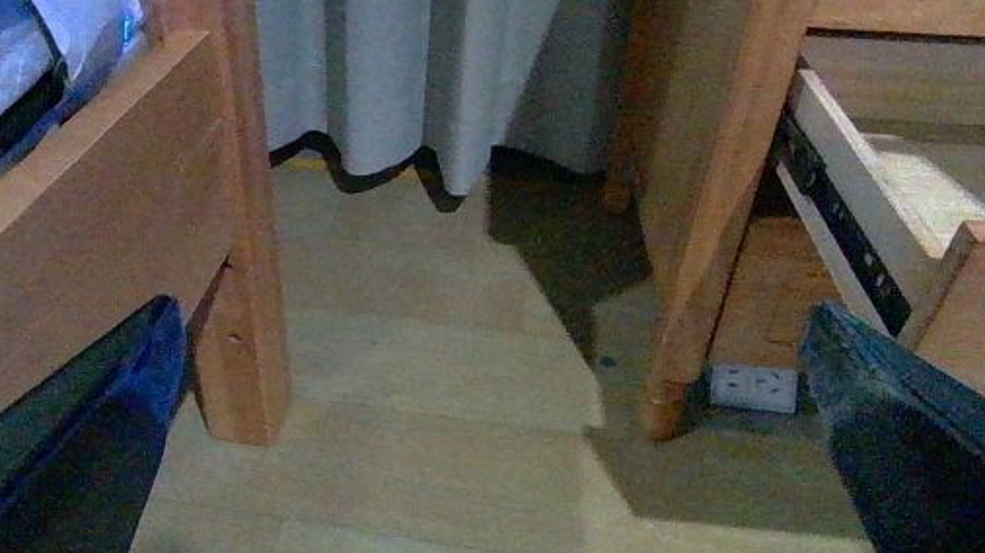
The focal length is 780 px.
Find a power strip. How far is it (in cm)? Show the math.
Pixel: (742, 388)
Edge pixels: (711, 385), (797, 392)
Size in the image = √((797 − 711)² + (392 − 385)²) = 86 px
Real size ≈ 7.7 cm
Depth = focal length × real size / size in the image = 780 × 7.7 / 86 = 69.8 cm
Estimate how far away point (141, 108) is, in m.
0.39
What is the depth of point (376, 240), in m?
0.94
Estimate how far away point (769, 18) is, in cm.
48.1
